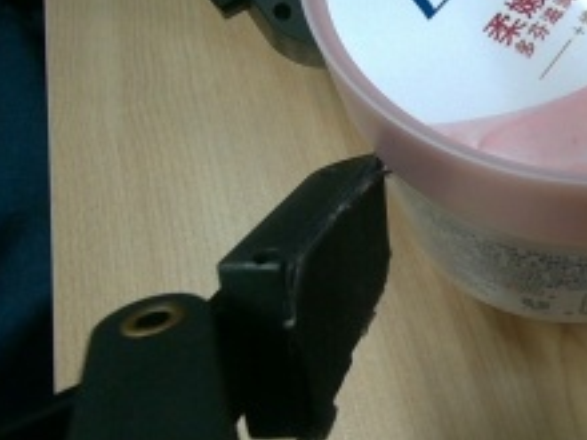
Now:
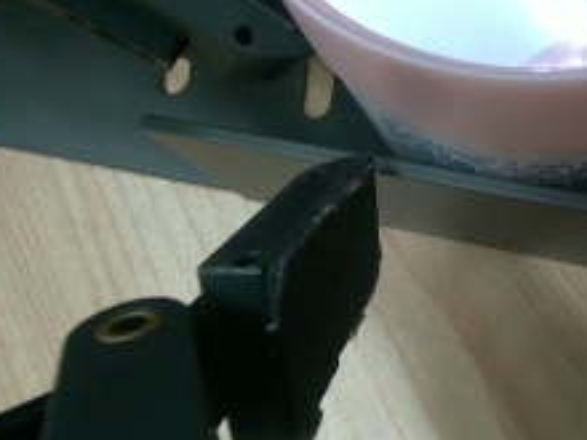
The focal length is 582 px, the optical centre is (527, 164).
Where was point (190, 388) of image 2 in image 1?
on the gripper
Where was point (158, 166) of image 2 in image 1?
out of view
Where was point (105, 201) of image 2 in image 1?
out of view
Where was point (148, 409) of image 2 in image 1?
on the gripper
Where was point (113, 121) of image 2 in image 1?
out of view
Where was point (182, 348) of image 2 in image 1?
on the gripper
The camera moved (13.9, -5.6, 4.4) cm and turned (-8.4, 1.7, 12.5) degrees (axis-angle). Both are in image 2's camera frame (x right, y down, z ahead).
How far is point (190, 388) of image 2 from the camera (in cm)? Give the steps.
In image 1: it moves with the camera, so can't triangulate
Depth ≈ 5.0 cm
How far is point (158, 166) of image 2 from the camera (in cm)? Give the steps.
In image 1: out of view, so can't triangulate
Depth ≈ 14.5 cm
